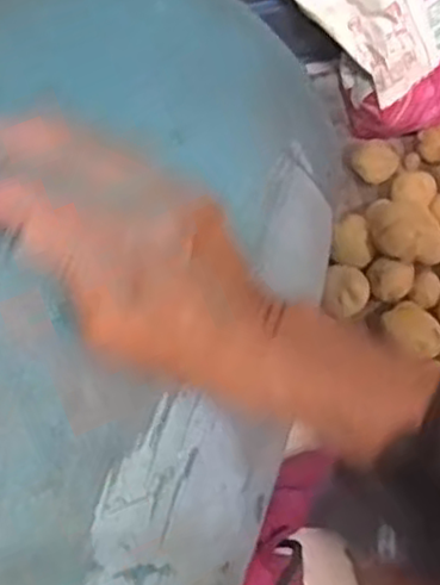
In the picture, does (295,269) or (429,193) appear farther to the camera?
(429,193)

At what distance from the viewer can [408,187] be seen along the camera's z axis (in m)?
0.67

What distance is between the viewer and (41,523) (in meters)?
0.30

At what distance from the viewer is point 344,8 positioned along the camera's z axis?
1.897 feet

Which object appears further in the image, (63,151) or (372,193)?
(372,193)

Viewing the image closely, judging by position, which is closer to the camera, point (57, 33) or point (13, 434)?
point (13, 434)

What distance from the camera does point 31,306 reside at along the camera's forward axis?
0.31 m

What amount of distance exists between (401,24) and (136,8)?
0.24 meters

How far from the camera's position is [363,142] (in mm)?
695

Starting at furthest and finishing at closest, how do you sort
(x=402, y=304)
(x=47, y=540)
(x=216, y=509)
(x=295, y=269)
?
1. (x=402, y=304)
2. (x=295, y=269)
3. (x=216, y=509)
4. (x=47, y=540)

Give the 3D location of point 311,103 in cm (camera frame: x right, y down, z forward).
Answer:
(5.1, -10.5, 46.5)

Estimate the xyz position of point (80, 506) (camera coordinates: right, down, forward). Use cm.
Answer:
(-5.4, 8.3, 31.0)

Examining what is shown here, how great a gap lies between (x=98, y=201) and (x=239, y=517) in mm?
163

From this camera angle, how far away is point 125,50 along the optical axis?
0.40 meters

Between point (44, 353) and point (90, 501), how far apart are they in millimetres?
60

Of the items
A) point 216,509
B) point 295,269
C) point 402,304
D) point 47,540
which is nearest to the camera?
point 47,540

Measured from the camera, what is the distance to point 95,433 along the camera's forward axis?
0.32 m

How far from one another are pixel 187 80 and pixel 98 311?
0.14 metres

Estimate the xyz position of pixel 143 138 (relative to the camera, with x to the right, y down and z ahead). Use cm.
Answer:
(-3.5, -6.9, 37.7)

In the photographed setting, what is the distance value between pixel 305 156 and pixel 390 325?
231mm

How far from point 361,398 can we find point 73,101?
0.618ft

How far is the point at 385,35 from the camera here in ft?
1.92

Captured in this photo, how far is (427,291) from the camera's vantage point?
0.65 metres
